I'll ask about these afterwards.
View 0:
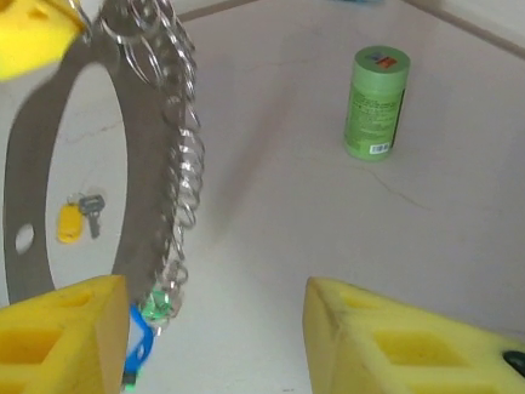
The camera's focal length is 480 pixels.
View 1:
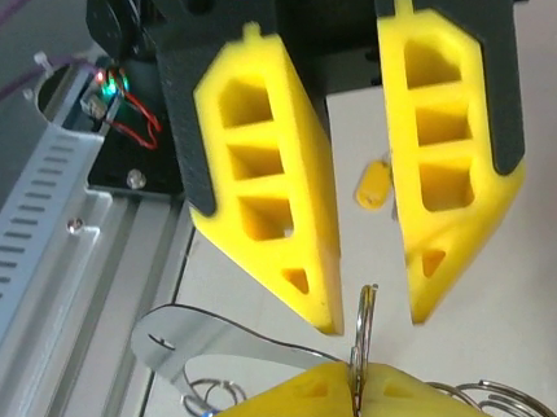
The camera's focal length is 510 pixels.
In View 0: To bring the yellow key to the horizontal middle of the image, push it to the right.
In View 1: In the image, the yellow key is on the right.
